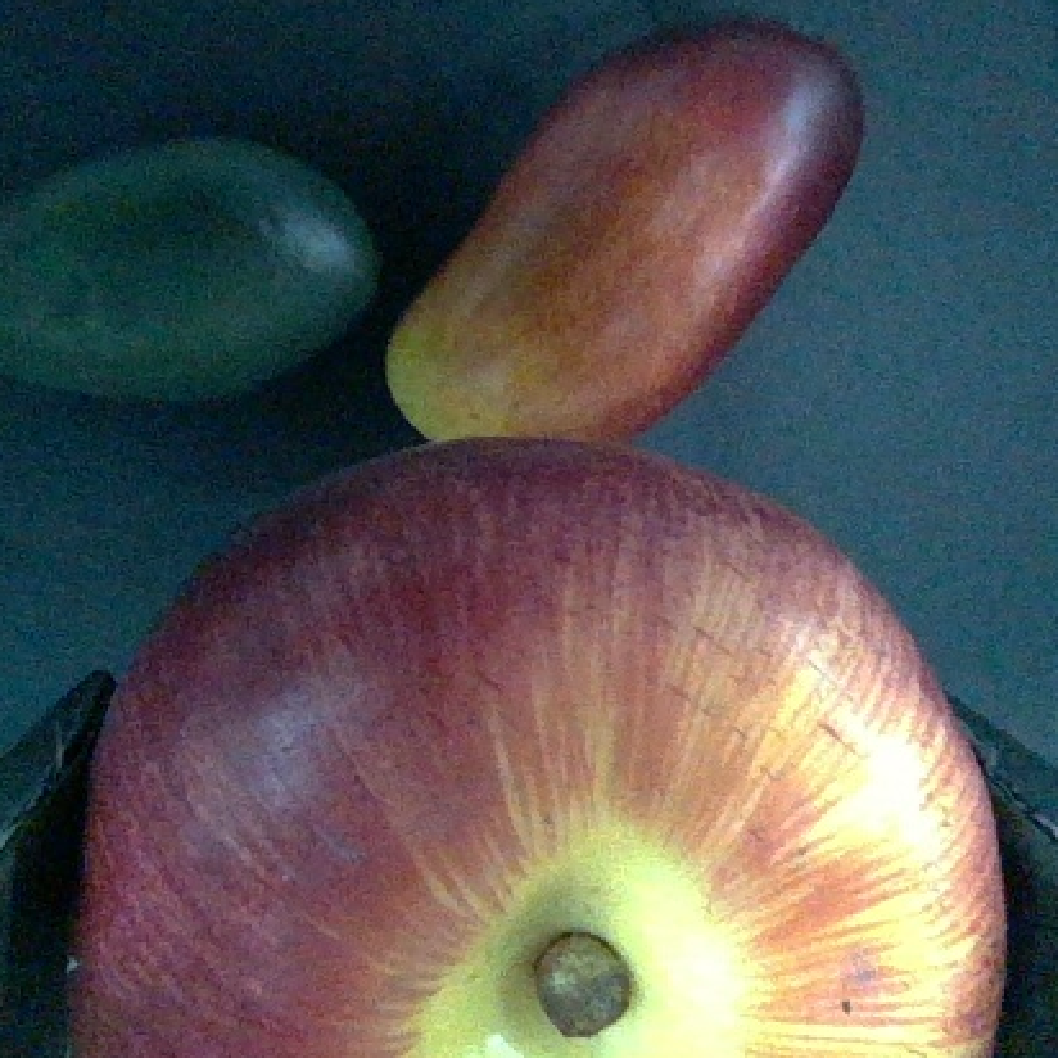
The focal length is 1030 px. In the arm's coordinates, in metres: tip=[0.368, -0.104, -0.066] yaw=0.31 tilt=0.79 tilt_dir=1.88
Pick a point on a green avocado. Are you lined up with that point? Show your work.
Green avocado: at (157, 270)
Where the gripper would land if it went straight down: (507, 713)
Gap right in the picture ≈ -0.065 m
Gap up in the picture ≈ 0.093 m
Picture right, in the arm's axes = (cos(yaw), sin(yaw)) = (cos(0.31), sin(0.31)) = (0.952, 0.305)
Picture up, in the arm's axes = (-sin(yaw), cos(yaw)) = (-0.305, 0.952)
Move = gap right * picture right + gap up * picture up = -0.065 * (0.952, 0.305) + 0.093 * (-0.305, 0.952) = (-0.090, 0.069) m
New position = tip + move = (0.368, -0.104) + (-0.090, 0.069) = (0.278, -0.035) m
Distance to move = sqrt((-0.090)^2 + 0.069^2) = 0.113 m
Lined up (within 0.02 m)? 0.113 >= 0.02, so no
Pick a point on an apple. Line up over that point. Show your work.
Apple: at (504, 602)
Where the gripper would land if it went straight down: (507, 713)
Gap right in the picture ≈ -0.004 m
Gap up in the picture ≈ 0.004 m
Picture right, in the arm's axes = (cos(yaw), sin(yaw)) = (cos(0.31), sin(0.31)) = (0.952, 0.305)
Picture up, in the arm's axes = (-sin(yaw), cos(yaw)) = (-0.305, 0.952)
Move = gap right * picture right + gap up * picture up = -0.004 * (0.952, 0.305) + 0.004 * (-0.305, 0.952) = (-0.005, 0.003) m
New position = tip + move = (0.368, -0.104) + (-0.005, 0.003) = (0.363, -0.101) m
Distance to move = sqrt((-0.005)^2 + 0.003^2) = 0.006 m
Lined up to begin with (within 0.02 m)? 0.006 < 0.02, so yes
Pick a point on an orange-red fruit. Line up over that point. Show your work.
Orange-red fruit: at (633, 242)
Where the gripper would land if it went straight down: (507, 713)
Gap right in the picture ≈ 0.033 m
Gap up in the picture ≈ 0.097 m
Picture right, in the arm's axes = (cos(yaw), sin(yaw)) = (cos(0.31), sin(0.31)) = (0.952, 0.305)
Picture up, in the arm's axes = (-sin(yaw), cos(yaw)) = (-0.305, 0.952)
Move = gap right * picture right + gap up * picture up = 0.033 * (0.952, 0.305) + 0.097 * (-0.305, 0.952) = (0.002, 0.102) m
New position = tip + move = (0.368, -0.104) + (0.002, 0.102) = (0.370, -0.002) m
Distance to move = sqrt(0.002^2 + 0.102^2) = 0.102 m
Lined up to begin with (within 0.02 m)? 0.102 >= 0.02, so no
